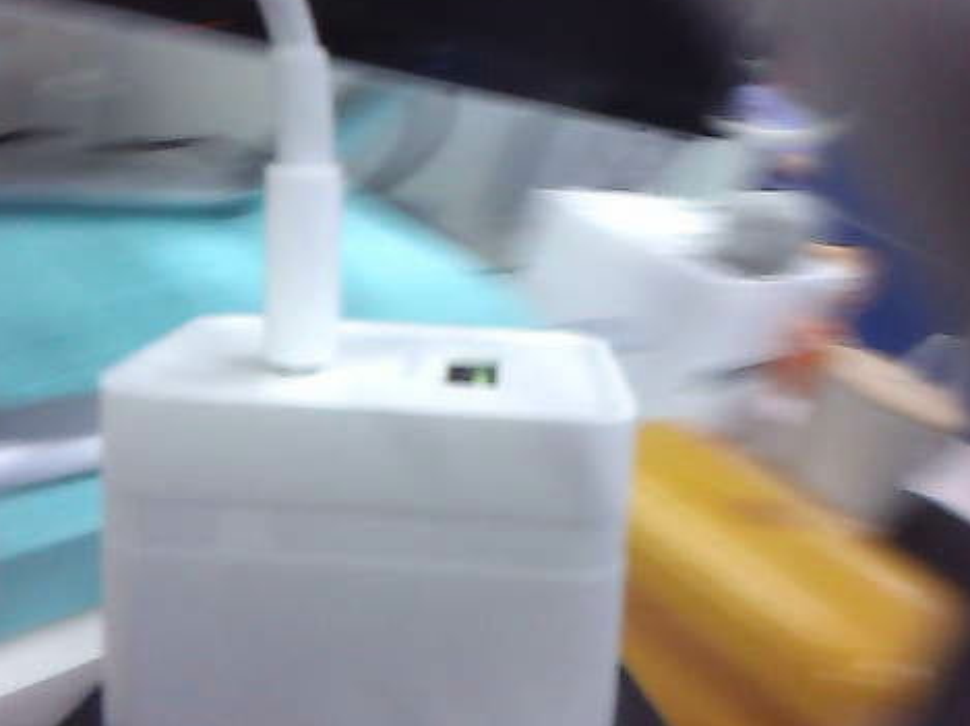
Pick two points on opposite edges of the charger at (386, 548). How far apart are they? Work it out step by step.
True size ≈ 4.0 cm
Edge pixels: (106, 548), (621, 548)
Size in pixels = 621 − 106 = 515 px
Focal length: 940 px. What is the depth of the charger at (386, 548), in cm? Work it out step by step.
Distance = focal length × true size ÷ size in pixels = 940 × 4.0 ÷ 515 = 7.3 cm
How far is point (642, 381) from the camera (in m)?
0.493
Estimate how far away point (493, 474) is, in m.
0.070
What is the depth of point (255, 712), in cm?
7.4
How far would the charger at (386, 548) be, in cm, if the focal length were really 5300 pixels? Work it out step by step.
Distance = focal length × true size ÷ size in pixels = 5300 × 4.0 ÷ 515 = 41.2 cm
